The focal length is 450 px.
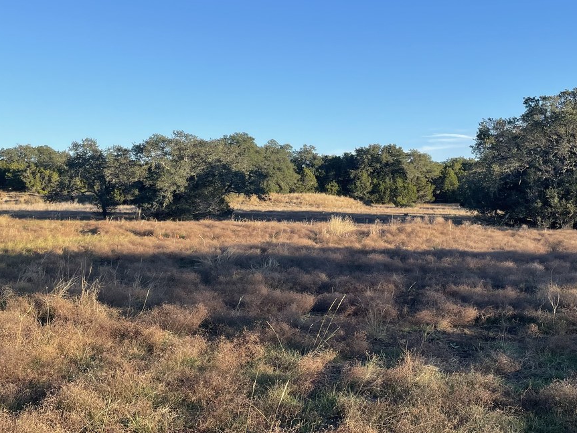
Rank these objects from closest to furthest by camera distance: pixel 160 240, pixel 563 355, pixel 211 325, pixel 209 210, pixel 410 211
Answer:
1. pixel 563 355
2. pixel 211 325
3. pixel 160 240
4. pixel 209 210
5. pixel 410 211

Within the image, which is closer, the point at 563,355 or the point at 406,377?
the point at 406,377

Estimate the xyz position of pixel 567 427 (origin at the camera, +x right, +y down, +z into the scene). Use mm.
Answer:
(2483, 1867, 3986)

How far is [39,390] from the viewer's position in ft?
15.3

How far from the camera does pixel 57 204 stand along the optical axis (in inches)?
1778

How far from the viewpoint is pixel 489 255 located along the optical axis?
13.0 meters

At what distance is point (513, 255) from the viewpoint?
13262 millimetres

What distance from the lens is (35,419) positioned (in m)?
3.85

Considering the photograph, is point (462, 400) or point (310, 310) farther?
point (310, 310)

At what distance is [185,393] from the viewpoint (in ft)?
15.0

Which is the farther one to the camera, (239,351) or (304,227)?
(304,227)

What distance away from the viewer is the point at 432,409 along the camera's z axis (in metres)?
4.08

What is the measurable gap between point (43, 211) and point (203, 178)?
1677 centimetres

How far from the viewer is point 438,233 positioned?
57.5 feet

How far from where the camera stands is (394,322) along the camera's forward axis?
7468 mm

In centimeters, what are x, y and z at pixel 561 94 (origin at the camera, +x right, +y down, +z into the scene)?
(1662, -742, 2604)

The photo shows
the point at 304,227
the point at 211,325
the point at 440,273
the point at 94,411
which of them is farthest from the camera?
the point at 304,227

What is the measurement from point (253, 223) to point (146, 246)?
851 cm

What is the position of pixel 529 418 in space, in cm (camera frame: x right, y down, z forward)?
(224, 187, 418)

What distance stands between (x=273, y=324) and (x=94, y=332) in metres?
2.46

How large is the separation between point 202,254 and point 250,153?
38369mm

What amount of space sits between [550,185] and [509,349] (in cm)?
2273

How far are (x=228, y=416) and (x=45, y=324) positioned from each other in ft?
12.7
